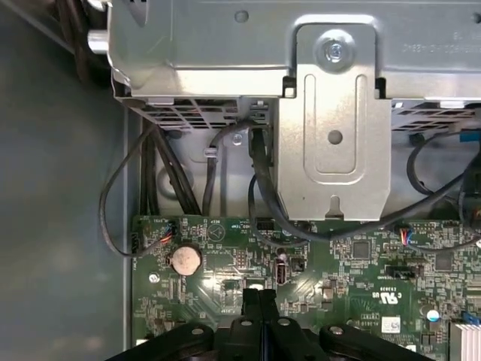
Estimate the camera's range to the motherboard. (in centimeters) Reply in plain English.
From the viewpoint of this photo, the motherboard is 21.0 centimetres away.
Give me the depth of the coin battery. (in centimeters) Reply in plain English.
The camera's distance to the coin battery comes out to 20.6 centimetres.
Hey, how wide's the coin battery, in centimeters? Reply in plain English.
To grasp the coin battery, the gripper must open about 2.2 centimetres.
